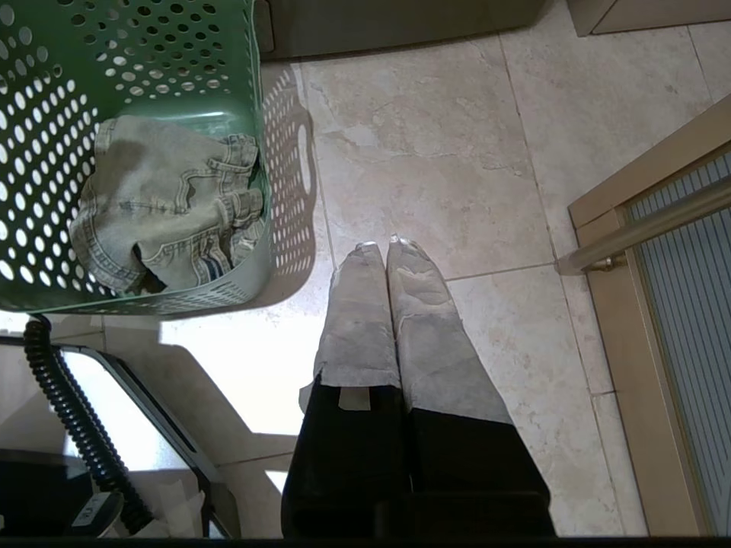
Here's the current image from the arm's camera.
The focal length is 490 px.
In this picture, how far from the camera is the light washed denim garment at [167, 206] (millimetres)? 592 millimeters
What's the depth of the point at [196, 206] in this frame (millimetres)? 627 millimeters
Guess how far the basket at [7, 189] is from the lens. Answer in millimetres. 455 millimeters
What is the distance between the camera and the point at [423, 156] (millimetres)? 754 millimeters
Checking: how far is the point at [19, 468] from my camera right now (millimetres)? 399 millimeters
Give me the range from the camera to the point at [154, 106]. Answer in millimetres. 708 millimeters
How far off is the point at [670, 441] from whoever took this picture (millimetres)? 602 millimeters
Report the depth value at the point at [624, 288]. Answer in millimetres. 651 millimeters
